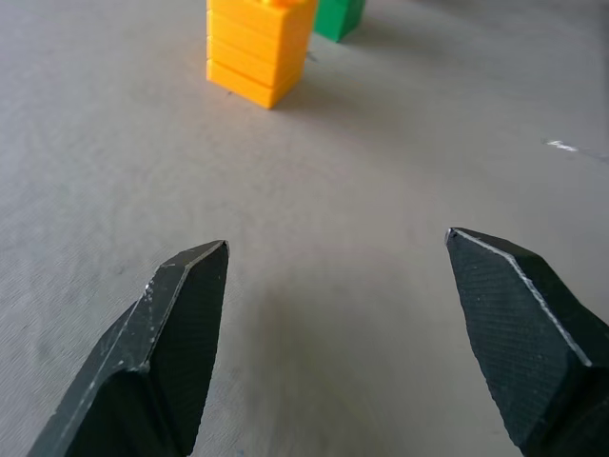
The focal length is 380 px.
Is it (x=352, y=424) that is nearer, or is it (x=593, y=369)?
(x=593, y=369)

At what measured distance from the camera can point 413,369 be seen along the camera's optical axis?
0.347 feet

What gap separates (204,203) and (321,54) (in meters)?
0.116

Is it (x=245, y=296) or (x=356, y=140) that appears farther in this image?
(x=356, y=140)

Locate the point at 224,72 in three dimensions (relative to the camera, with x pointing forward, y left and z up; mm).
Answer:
(163, 35, 69)

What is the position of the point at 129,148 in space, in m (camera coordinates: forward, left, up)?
(0.137, 0.064, 0.030)

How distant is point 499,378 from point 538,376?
1.3 centimetres

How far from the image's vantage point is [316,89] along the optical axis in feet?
0.590

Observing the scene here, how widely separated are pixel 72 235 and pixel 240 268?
51 millimetres

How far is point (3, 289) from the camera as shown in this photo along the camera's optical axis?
0.099 meters

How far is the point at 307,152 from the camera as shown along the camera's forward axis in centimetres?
15.5

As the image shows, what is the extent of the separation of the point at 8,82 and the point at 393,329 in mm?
170

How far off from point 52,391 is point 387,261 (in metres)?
0.102

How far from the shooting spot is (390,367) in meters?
0.105

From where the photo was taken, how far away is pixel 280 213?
13.4cm

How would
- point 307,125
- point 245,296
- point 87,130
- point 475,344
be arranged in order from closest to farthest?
point 475,344 → point 245,296 → point 87,130 → point 307,125

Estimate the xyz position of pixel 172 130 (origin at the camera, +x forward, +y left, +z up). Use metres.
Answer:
(0.147, 0.052, 0.039)

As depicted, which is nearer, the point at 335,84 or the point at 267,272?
the point at 267,272

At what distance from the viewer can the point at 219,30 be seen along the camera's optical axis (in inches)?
5.93

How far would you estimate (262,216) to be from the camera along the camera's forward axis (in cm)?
13.1

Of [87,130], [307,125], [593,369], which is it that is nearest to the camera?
[593,369]

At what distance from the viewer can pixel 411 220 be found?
144mm

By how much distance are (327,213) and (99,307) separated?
7.9 cm
